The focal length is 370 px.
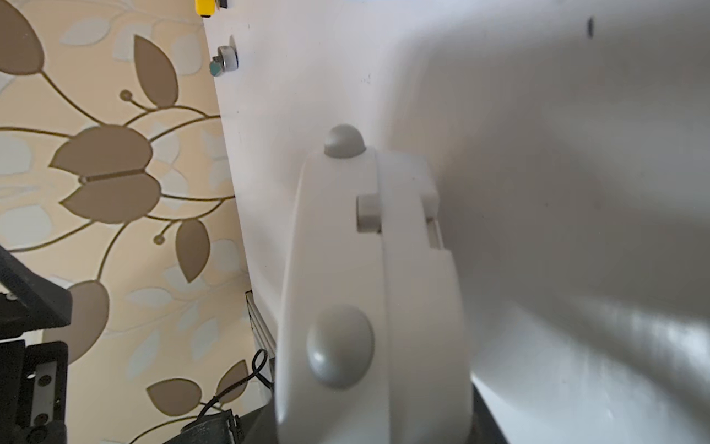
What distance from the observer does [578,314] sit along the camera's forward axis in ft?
0.309

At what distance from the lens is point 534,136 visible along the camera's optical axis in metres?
0.090

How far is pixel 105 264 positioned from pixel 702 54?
2.520ft

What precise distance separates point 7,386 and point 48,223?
0.474m

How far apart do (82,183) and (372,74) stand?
642mm

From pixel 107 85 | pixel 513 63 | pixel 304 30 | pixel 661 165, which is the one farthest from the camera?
pixel 107 85

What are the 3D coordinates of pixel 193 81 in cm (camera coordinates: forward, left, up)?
(65.0, 28.4, 23.3)

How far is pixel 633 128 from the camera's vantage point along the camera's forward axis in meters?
0.070

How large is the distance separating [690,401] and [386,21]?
0.419ft

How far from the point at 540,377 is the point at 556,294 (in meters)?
0.027

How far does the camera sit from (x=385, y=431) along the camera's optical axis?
68 mm

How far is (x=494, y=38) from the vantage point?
0.091m

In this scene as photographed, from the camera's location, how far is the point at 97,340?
672 mm

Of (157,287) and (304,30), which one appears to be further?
(157,287)

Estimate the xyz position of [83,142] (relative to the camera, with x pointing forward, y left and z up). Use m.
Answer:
(0.596, 0.429, 0.119)

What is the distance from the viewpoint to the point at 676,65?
0.061 meters

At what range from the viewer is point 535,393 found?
114 millimetres

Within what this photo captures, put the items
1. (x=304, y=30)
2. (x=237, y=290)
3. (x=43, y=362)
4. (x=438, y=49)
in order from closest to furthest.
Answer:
(x=438, y=49) < (x=304, y=30) < (x=43, y=362) < (x=237, y=290)

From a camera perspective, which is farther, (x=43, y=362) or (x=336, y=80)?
(x=43, y=362)

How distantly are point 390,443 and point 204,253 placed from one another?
0.720 m

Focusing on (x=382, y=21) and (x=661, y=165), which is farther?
(x=382, y=21)

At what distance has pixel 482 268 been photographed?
0.393 feet

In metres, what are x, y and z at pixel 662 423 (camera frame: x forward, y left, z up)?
(0.083, -0.068, -0.042)
